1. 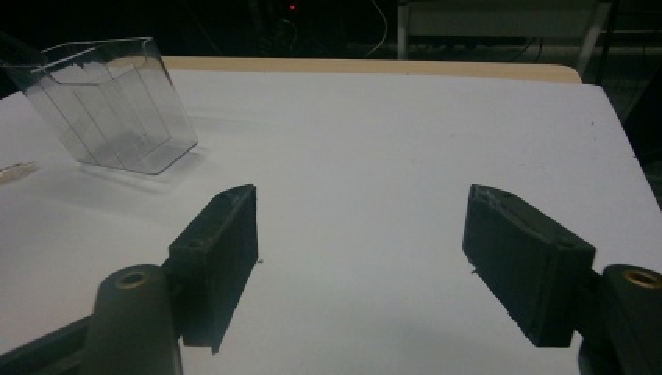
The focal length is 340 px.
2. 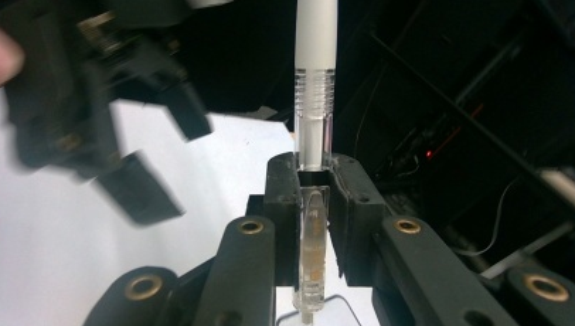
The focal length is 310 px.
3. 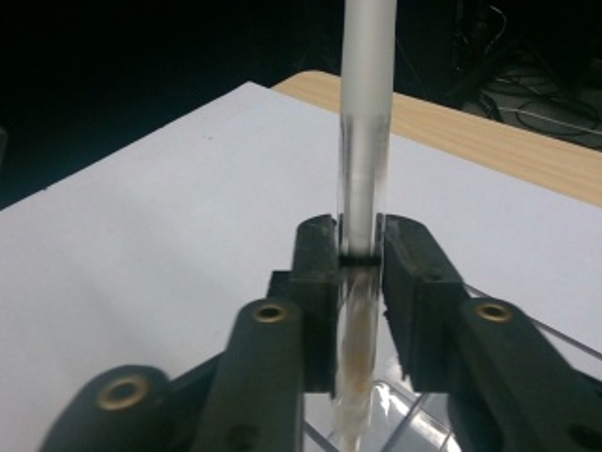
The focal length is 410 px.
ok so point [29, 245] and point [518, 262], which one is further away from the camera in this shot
point [29, 245]
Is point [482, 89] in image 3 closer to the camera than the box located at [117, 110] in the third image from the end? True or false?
false
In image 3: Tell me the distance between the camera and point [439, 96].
143.4 centimetres
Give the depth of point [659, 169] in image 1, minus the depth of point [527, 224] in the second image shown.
-33.0 centimetres
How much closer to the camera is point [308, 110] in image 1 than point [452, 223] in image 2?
127.4 centimetres
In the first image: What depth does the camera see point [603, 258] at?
20.6 centimetres
